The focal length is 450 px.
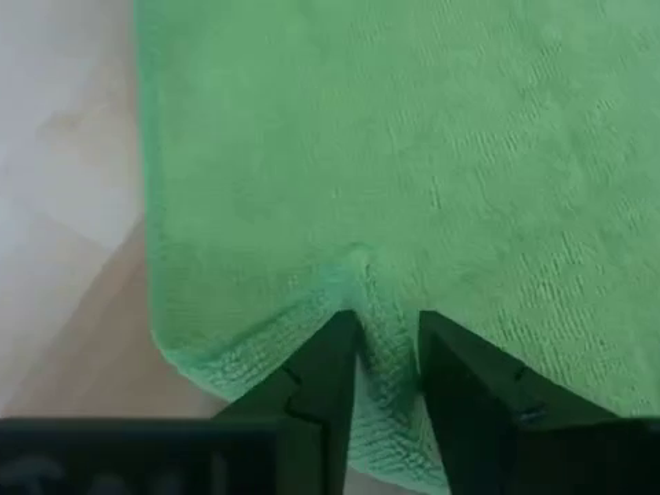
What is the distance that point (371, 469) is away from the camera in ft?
0.38

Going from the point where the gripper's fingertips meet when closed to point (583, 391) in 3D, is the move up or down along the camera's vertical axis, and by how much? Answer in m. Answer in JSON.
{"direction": "down", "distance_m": 0.023}

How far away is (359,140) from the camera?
148 millimetres

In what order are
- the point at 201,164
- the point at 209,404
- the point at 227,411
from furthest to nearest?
the point at 201,164 → the point at 209,404 → the point at 227,411

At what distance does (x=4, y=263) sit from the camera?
129 mm

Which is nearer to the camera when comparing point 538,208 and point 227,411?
point 227,411

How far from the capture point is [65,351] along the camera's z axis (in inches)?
4.84

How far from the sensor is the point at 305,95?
15.2 cm

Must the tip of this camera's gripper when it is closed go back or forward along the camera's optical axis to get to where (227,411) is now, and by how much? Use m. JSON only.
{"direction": "back", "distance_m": 0.049}

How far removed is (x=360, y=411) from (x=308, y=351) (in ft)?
0.15

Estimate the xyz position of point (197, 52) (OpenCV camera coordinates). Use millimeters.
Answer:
(-45, -67, 155)

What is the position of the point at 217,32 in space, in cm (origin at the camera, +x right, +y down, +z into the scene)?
(-3.9, -7.5, 15.7)

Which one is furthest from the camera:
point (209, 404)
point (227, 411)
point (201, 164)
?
point (201, 164)

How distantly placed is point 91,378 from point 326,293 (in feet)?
0.22

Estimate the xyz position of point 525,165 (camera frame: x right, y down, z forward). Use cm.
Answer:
(6.7, -2.8, 15.0)

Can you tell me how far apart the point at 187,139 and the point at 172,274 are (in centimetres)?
4.5

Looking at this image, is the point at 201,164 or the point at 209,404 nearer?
the point at 209,404

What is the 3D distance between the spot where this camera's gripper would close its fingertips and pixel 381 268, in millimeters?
29

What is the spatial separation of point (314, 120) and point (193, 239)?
56 millimetres

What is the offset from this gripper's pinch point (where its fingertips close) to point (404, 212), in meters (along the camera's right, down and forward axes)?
(0.010, -0.030, 0.033)

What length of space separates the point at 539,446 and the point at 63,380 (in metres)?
0.12

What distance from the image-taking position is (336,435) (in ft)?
0.23

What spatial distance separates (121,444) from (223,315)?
9.3 cm

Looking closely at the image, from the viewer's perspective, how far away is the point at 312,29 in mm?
160

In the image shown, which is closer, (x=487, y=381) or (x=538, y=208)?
(x=487, y=381)

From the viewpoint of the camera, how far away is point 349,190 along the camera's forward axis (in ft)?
0.47

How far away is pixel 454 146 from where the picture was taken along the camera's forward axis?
15.0 centimetres
